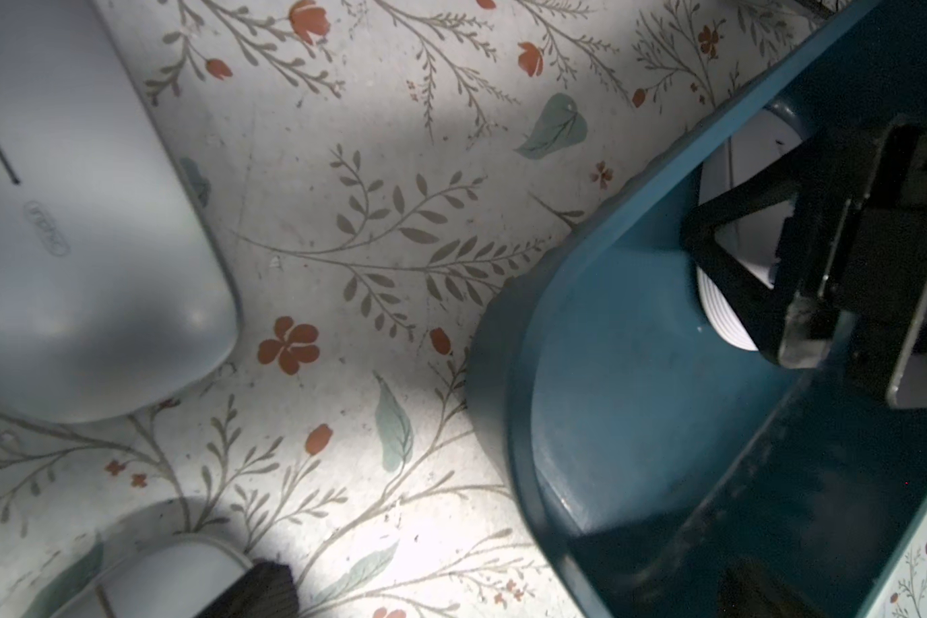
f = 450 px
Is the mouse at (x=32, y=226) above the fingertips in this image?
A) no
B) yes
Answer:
B) yes
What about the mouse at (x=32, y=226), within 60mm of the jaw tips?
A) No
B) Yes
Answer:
A) No
